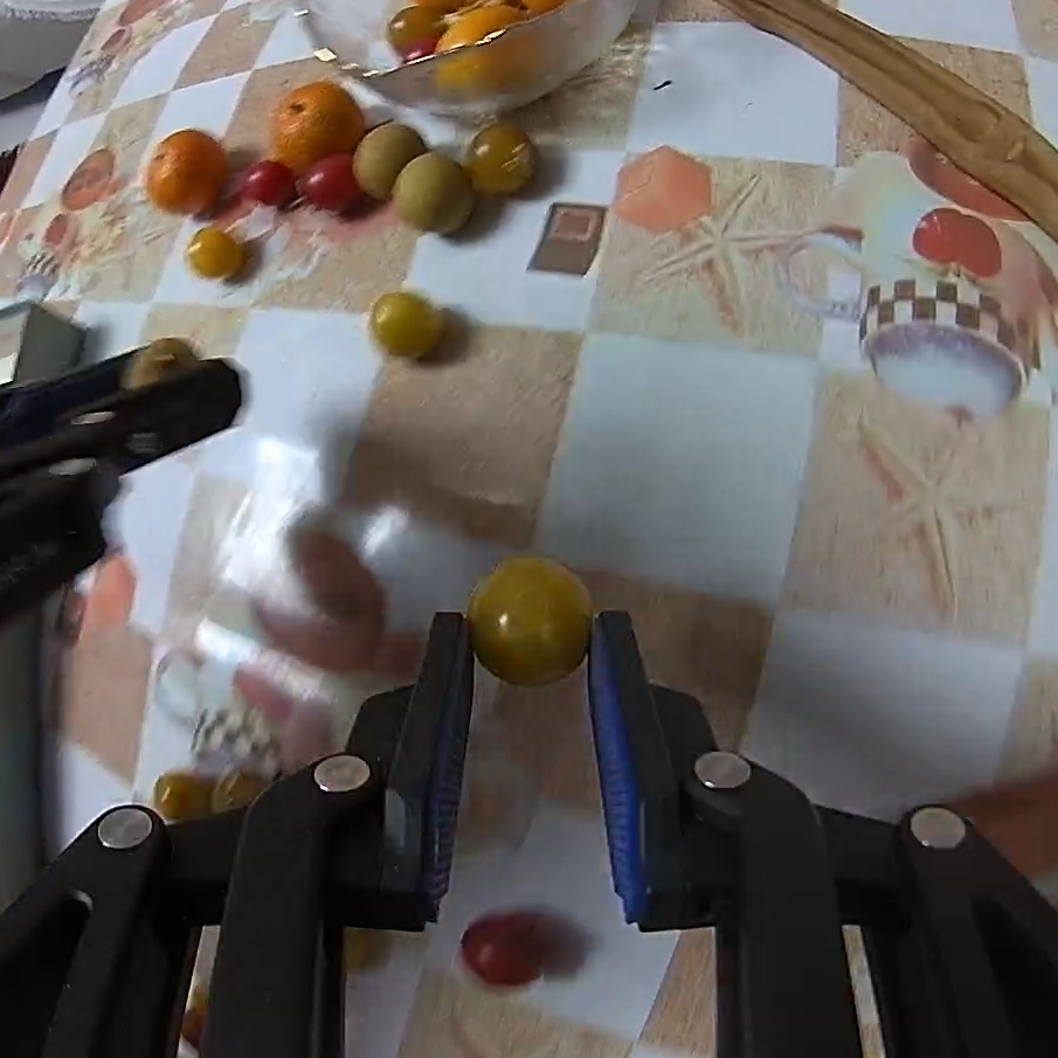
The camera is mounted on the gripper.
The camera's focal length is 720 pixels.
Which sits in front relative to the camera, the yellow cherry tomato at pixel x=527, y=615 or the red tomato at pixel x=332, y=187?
yellow cherry tomato
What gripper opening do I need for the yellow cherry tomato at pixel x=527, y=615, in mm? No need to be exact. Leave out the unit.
21
